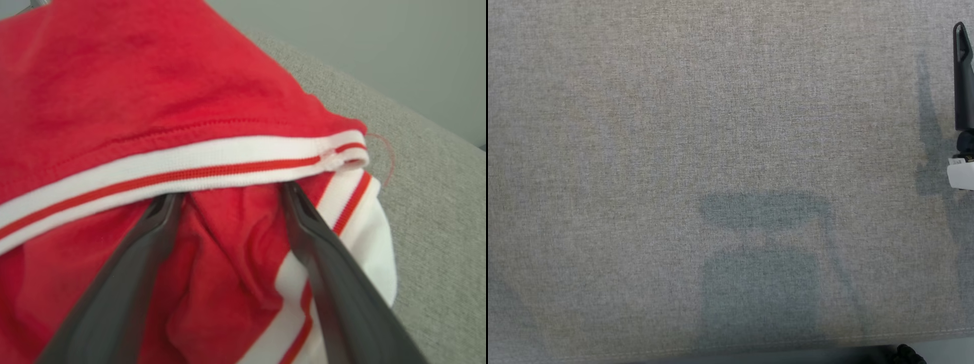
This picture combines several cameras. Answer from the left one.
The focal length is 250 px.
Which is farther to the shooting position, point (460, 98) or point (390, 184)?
point (460, 98)

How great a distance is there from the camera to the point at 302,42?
43.9 centimetres

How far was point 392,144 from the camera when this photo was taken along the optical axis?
0.150 meters

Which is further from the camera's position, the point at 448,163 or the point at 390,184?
the point at 448,163

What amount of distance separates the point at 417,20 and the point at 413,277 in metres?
0.406

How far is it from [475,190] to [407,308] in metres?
0.095

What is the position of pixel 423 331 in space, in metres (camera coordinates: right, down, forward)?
(0.078, 0.065, 0.110)

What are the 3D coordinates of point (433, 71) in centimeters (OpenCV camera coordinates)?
(31.3, -18.2, 40.9)

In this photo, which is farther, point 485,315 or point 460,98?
point 460,98

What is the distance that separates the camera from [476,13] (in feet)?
1.060

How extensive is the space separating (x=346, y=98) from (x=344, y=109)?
0.037 ft

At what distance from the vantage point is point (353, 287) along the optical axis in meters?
0.064

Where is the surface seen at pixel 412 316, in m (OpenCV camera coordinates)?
(0.074, 0.059, 0.111)

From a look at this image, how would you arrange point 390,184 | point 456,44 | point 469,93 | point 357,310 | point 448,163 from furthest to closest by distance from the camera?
1. point 469,93
2. point 456,44
3. point 448,163
4. point 390,184
5. point 357,310

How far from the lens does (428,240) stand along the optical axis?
0.423 ft

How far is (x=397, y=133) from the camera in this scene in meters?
0.157

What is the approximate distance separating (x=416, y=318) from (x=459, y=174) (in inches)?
3.82

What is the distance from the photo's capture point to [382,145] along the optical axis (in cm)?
14.7

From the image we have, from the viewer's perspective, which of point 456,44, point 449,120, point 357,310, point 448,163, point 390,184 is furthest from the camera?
point 449,120

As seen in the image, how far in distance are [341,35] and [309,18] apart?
0.059 metres

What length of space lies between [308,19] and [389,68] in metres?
0.163

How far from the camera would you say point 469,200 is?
149 millimetres

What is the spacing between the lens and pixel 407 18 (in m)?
0.357
